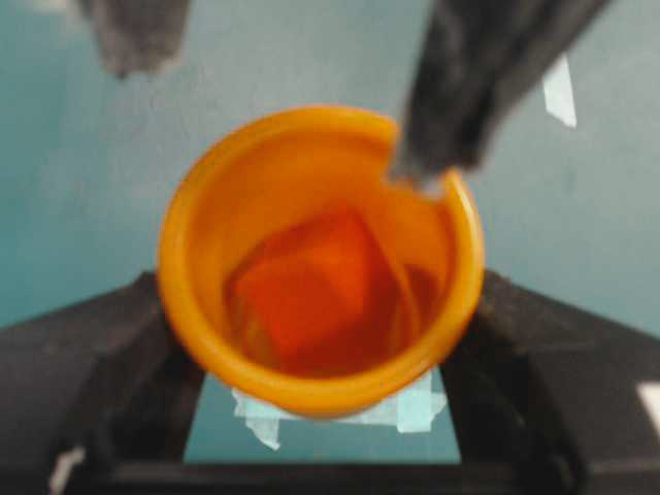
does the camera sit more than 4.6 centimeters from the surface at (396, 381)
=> yes
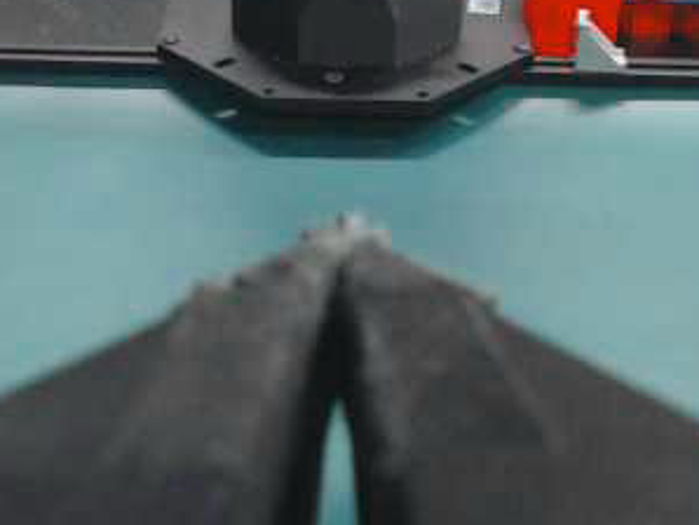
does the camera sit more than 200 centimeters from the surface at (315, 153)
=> no
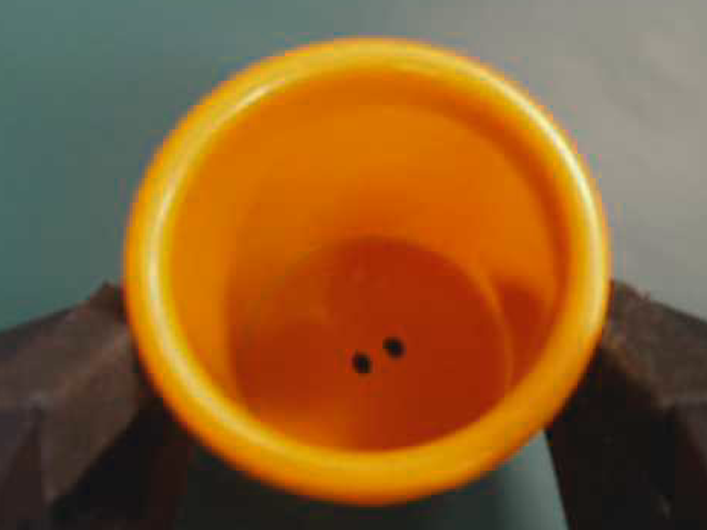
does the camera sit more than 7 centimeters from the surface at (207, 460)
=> yes
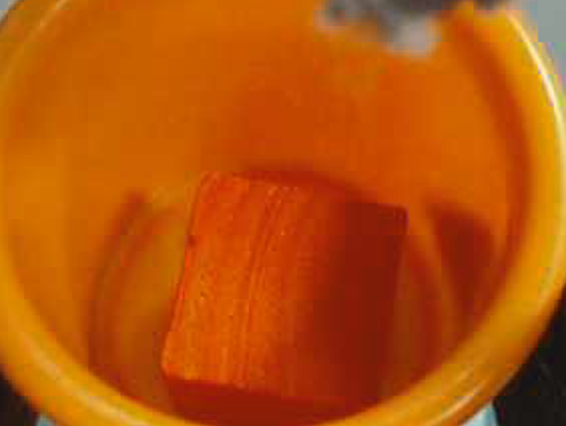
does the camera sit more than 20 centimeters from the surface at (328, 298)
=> no
